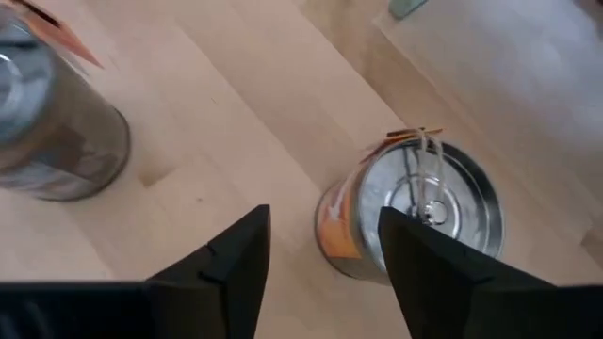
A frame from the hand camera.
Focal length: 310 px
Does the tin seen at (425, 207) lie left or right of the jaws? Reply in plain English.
I'd say right.
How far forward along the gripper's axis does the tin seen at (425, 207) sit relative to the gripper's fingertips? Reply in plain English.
About 3.5cm.
